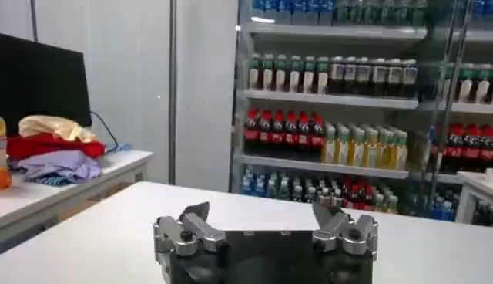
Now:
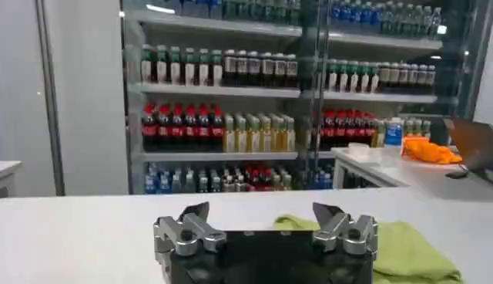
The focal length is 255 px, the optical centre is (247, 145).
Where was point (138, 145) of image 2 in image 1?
[239, 147]
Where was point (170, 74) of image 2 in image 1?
[275, 81]
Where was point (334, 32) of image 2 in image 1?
[474, 31]
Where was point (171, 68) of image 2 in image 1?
[276, 75]
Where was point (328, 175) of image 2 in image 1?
[449, 204]
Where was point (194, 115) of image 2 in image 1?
[295, 122]
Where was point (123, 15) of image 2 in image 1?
[239, 28]
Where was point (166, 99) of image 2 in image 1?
[269, 106]
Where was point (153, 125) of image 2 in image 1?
[255, 129]
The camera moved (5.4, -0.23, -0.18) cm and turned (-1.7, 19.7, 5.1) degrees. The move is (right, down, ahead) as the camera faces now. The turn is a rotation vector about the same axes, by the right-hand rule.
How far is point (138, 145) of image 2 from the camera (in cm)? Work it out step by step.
In image 1: (239, 147)
Lens distortion: small
With the camera's turn undone = (239, 147) rotated by (1.7, -19.7, -5.1) degrees = (147, 144)
Parallax in x = 147 − 138 = 9 px, too small to triangulate
Depth ≈ 132.5 cm
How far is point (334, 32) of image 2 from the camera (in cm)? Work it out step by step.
In image 1: (474, 31)
Lens distortion: small
With the camera's turn undone = (474, 31) rotated by (1.7, -19.7, -5.1) degrees = (343, 32)
Parallax in x = 343 − 334 = 9 px, too small to triangulate
Depth ≈ 148.1 cm
